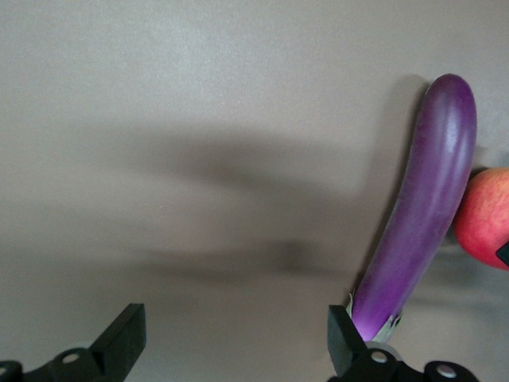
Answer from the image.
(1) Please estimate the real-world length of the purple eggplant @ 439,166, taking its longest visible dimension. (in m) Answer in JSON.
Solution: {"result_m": 0.194}
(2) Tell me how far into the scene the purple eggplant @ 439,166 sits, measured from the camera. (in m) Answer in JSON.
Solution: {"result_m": 0.205}
